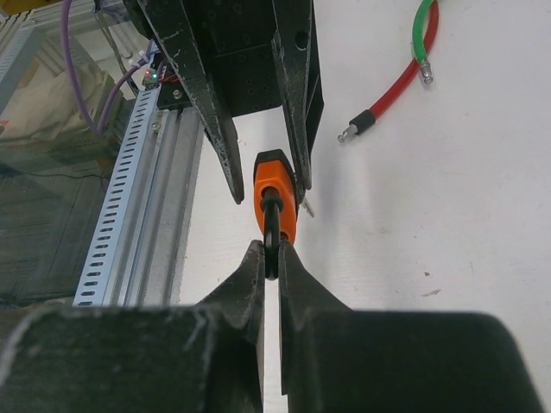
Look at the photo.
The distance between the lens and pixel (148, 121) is 48.0 centimeters.
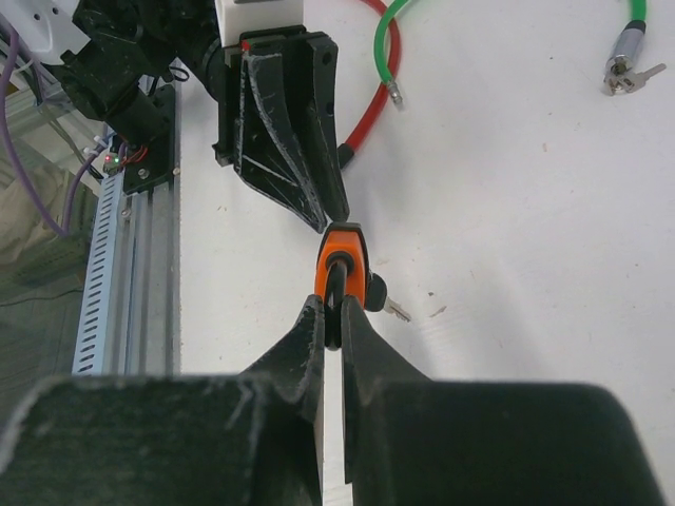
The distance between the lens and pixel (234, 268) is 40.6 centimeters.
